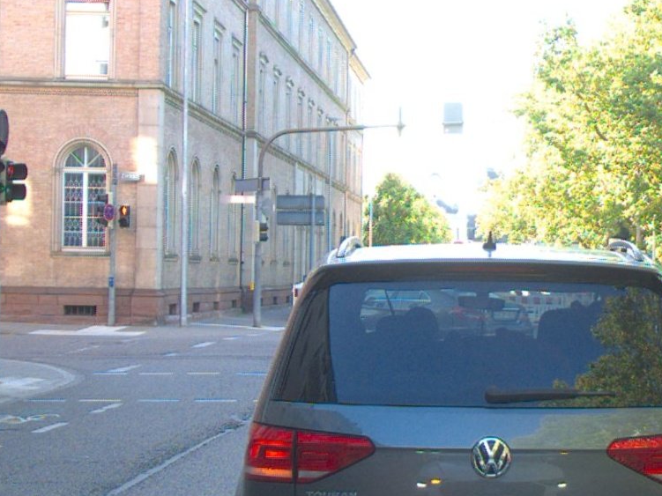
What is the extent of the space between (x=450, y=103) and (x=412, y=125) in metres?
1.25

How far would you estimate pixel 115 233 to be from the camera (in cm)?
3745

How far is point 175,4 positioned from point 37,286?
830 centimetres

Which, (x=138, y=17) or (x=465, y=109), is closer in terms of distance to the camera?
(x=138, y=17)

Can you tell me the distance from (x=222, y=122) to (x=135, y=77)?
780 cm

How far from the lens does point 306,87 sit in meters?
62.8

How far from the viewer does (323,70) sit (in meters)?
69.0

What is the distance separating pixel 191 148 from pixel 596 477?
37.7 metres

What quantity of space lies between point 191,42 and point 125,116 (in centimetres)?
455

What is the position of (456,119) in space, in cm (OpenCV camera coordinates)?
(357, -350, 4044)

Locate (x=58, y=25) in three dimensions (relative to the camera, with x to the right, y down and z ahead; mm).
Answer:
(-6989, -5469, 38034)

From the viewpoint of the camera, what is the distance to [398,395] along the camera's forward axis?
4432 mm

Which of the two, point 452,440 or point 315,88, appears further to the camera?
point 315,88

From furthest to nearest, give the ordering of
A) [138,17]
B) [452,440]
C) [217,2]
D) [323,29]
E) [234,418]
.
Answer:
[323,29]
[217,2]
[138,17]
[234,418]
[452,440]

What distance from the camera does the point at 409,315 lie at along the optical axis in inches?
178

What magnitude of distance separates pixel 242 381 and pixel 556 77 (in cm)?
4384

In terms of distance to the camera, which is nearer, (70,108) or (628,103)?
(70,108)

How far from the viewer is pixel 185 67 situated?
4071 cm

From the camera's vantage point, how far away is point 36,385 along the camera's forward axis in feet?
65.1

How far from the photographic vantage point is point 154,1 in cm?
3768

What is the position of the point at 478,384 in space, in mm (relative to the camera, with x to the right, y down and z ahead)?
(460, 408, 4439)

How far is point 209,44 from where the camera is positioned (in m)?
43.8

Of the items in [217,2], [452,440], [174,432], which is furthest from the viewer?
[217,2]
